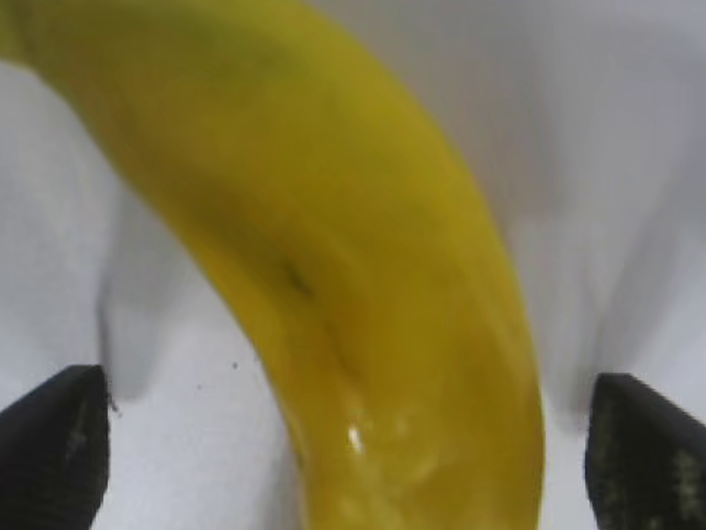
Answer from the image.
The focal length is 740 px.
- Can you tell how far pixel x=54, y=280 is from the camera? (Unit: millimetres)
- 123mm
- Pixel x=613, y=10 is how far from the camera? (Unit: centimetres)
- 11.1cm
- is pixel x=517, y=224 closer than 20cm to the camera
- yes
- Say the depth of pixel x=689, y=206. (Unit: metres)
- 0.122m
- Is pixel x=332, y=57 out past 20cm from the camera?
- no
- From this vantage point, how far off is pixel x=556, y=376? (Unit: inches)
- 5.2in
